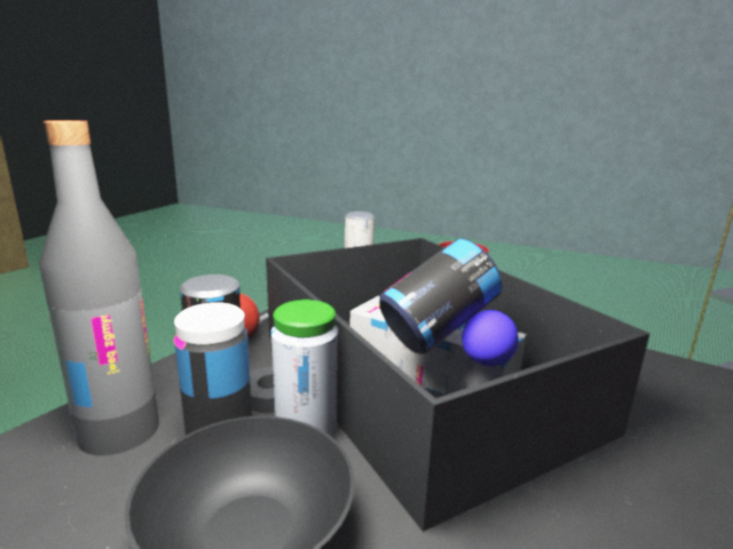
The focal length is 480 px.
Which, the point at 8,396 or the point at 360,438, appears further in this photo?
the point at 8,396

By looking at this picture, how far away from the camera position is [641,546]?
1.244 feet

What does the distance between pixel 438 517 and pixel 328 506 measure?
8.9 cm

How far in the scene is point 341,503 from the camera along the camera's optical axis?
1.201ft

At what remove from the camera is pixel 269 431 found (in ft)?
1.439

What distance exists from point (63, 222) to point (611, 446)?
0.552m

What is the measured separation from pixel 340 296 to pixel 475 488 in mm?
380

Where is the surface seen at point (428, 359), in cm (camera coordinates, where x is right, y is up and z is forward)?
(7.3, -9.9, 56.2)

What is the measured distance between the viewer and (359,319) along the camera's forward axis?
0.607m

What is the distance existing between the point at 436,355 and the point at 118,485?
0.339 meters

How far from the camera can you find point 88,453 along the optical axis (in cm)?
45.8

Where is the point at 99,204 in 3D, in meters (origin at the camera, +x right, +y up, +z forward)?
(-0.229, 0.060, 0.413)

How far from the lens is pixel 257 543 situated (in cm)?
36.7

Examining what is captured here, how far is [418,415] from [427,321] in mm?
107

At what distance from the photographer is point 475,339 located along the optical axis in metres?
0.475

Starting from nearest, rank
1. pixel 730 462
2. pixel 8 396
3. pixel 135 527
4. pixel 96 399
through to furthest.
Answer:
pixel 135 527 → pixel 96 399 → pixel 730 462 → pixel 8 396

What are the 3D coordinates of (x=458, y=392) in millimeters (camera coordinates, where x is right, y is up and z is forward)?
(69, -89, 361)

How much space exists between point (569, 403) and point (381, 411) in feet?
0.560

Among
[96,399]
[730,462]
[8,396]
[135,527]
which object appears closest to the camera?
[135,527]

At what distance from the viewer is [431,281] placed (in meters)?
0.463

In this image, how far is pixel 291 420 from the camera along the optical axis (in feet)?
1.433

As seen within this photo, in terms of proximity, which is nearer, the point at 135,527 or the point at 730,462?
the point at 135,527
